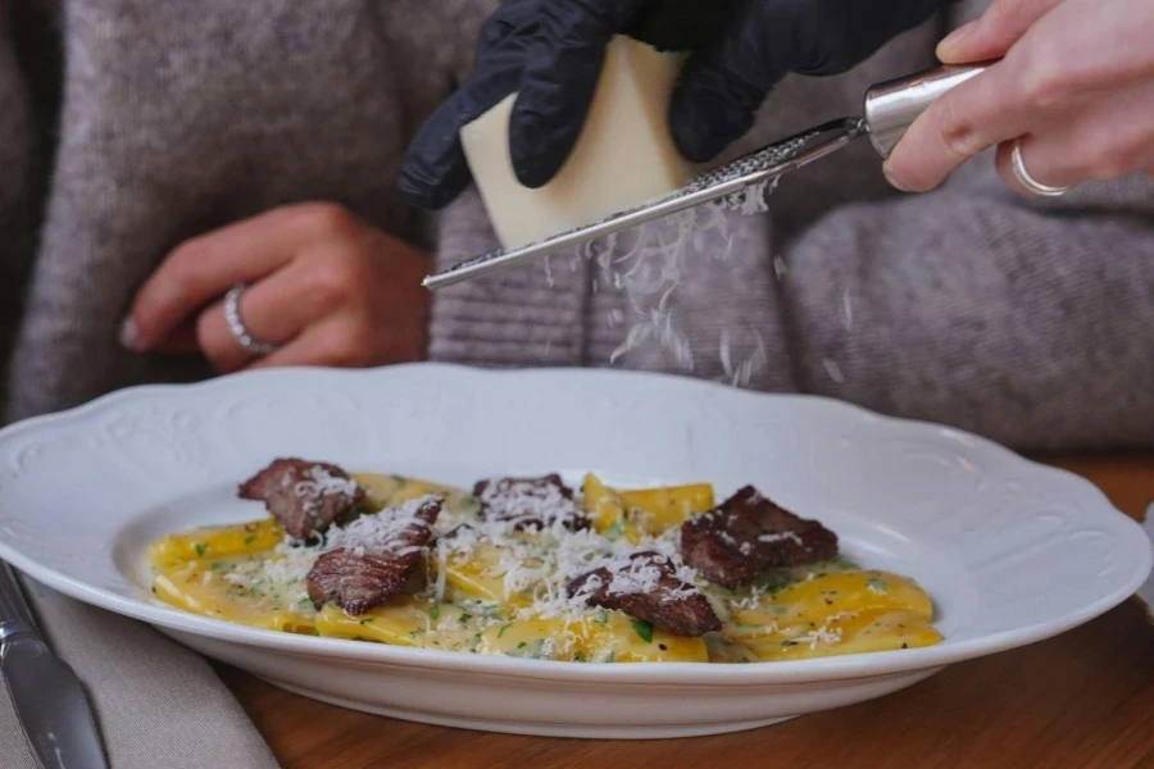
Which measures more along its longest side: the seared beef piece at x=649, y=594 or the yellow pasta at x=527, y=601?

The yellow pasta.

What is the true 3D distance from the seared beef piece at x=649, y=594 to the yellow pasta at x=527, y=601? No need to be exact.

4 cm.

